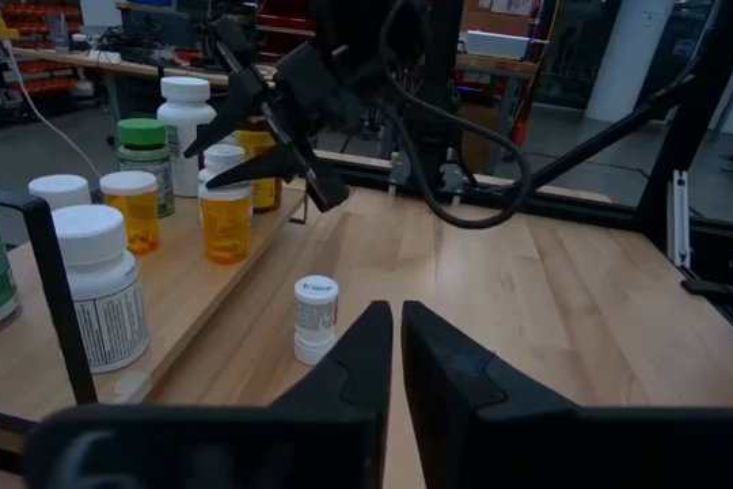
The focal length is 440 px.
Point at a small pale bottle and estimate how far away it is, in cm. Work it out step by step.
Location: (315, 315)
Edge pixels: (295, 320), (335, 320)
Size in pixels = 335 − 295 = 40 px
Actual size ≈ 3.2 cm
Distance from the camera = focal length × actual size ÷ size in pixels = 440 × 3.2 ÷ 40 = 35.2 cm
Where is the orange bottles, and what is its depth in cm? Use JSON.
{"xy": [226, 216], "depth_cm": 38.7}
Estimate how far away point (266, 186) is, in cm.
49.4
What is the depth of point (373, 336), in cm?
8.3
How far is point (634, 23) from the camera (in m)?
4.231
